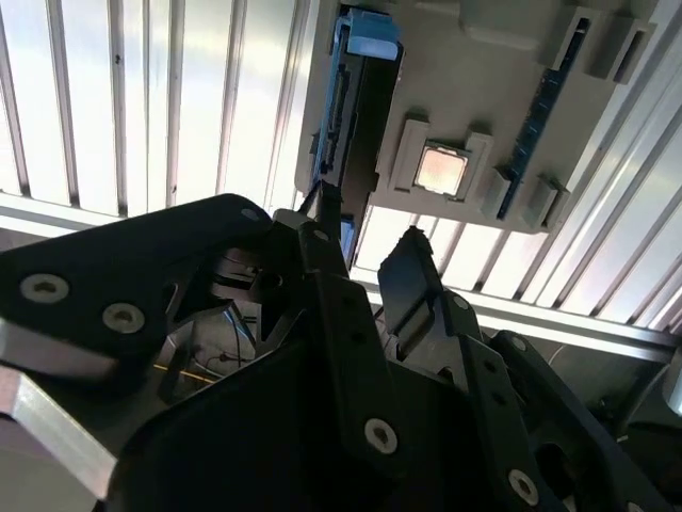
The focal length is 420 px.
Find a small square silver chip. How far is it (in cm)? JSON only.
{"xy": [439, 171], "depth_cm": 31.3}
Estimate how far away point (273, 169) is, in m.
0.334
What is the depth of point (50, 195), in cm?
35.1
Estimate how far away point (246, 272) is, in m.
0.106
